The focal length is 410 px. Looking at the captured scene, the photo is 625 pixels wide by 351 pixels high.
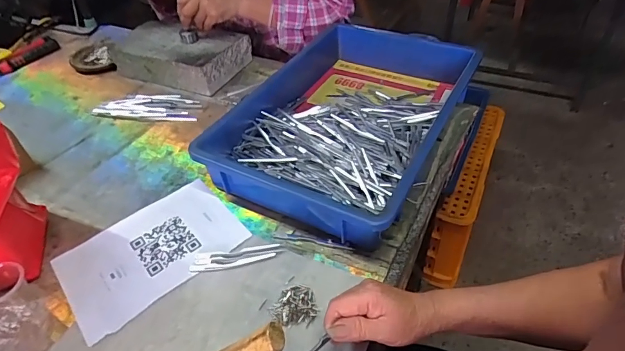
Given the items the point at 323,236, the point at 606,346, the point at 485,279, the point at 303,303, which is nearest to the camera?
the point at 606,346

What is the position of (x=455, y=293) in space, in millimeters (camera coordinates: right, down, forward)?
(141, 116, 399)

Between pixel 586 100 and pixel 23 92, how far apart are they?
159.2 cm

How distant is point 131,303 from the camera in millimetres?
465

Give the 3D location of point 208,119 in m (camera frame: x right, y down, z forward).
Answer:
(-0.181, -0.097, 0.713)

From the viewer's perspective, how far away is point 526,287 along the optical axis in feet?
1.269

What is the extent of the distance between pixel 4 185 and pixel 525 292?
541 mm

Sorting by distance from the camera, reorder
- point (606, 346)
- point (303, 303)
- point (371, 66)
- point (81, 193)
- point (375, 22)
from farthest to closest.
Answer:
point (375, 22) > point (371, 66) > point (81, 193) > point (303, 303) > point (606, 346)

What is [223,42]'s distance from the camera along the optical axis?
2.585ft

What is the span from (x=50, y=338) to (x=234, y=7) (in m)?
0.591

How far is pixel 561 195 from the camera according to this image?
115.5cm

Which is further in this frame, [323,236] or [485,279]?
[485,279]

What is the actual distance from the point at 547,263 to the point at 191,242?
0.929 metres

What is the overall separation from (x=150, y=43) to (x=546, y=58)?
4.884ft

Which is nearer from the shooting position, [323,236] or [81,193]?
[323,236]

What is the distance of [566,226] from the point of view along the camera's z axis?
42.52 inches

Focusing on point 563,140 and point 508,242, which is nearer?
point 508,242

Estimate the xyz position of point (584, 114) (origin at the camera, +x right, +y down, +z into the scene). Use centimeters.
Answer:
(90.6, -20.4, 134.5)

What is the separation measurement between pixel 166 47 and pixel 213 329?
0.550 m

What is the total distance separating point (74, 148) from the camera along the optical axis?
68.0cm

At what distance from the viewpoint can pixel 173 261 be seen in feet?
1.645

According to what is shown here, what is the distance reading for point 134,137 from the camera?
2.225 feet

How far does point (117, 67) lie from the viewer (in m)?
0.821
